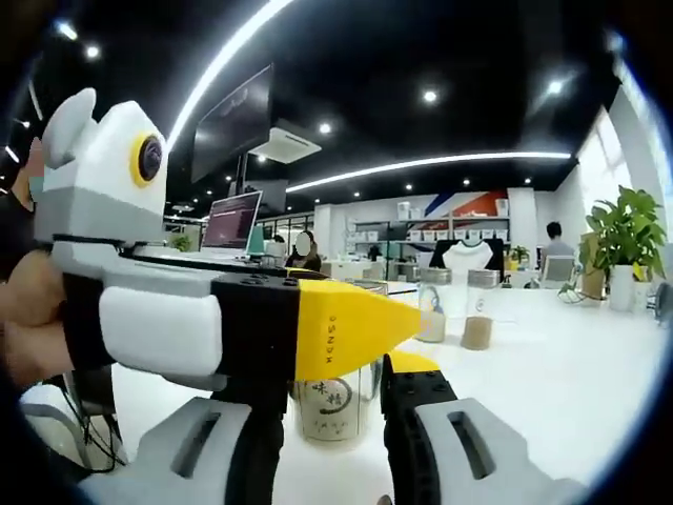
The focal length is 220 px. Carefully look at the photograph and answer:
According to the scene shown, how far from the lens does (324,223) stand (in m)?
5.819

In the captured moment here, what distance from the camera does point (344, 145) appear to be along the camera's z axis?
12.121ft

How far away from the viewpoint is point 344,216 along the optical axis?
588.8 centimetres

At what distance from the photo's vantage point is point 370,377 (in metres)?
0.084

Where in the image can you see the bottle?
(333, 408)

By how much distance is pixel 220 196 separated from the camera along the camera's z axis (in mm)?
4810

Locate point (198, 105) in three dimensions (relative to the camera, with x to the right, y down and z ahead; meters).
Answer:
(-1.849, -1.998, 2.105)

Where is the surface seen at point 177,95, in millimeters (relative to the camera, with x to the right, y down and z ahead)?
(-2009, -2015, 1752)

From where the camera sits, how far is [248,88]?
0.649 m

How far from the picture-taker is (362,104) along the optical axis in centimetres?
252.2

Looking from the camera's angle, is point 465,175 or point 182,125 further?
point 465,175

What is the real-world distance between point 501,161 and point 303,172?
438.5cm

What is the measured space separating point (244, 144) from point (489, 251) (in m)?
1.218

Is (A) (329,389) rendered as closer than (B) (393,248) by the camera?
Yes

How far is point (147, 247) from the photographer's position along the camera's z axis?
88mm

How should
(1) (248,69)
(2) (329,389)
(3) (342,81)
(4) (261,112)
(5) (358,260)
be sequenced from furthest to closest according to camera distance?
(5) (358,260) → (3) (342,81) → (1) (248,69) → (4) (261,112) → (2) (329,389)

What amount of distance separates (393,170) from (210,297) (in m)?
5.327

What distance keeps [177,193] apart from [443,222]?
23.327ft
